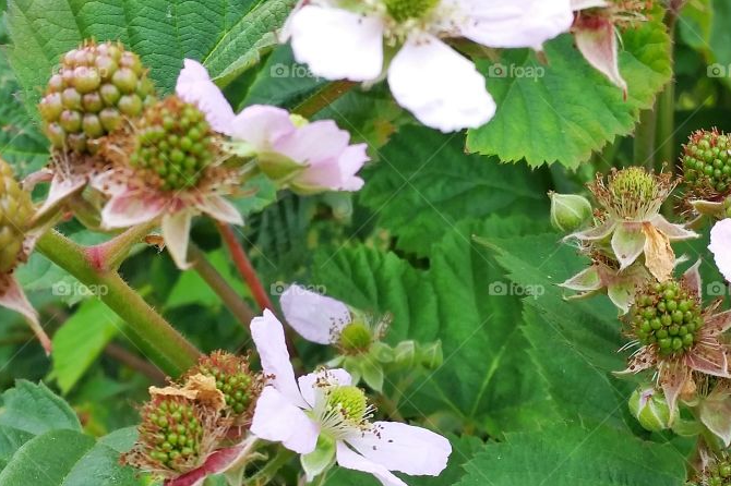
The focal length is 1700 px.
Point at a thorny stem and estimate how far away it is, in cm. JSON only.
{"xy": [122, 303], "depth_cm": 22.6}
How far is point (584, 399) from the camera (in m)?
0.262
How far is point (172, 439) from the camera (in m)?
0.208
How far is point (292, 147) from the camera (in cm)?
20.2
